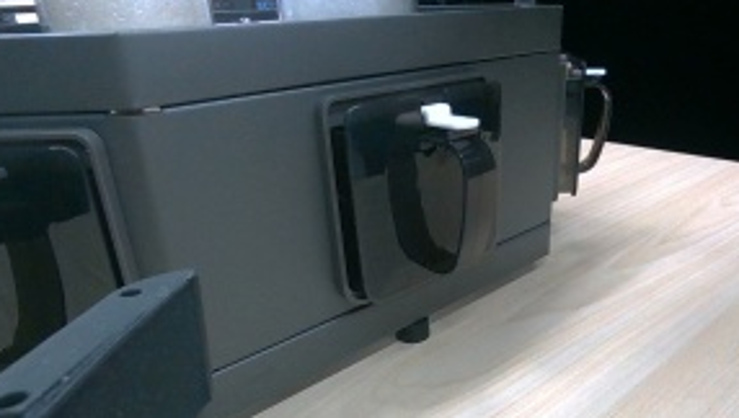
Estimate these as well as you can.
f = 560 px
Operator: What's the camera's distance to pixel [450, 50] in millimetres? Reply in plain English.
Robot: 222 mm, roughly.
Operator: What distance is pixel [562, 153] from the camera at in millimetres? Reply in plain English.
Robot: Roughly 298 mm from the viewpoint.
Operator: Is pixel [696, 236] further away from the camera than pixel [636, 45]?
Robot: No.
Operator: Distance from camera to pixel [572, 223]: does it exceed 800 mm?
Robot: No.
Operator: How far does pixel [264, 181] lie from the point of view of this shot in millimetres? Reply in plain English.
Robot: Depth: 186 mm.
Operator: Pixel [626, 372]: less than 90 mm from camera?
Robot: No.
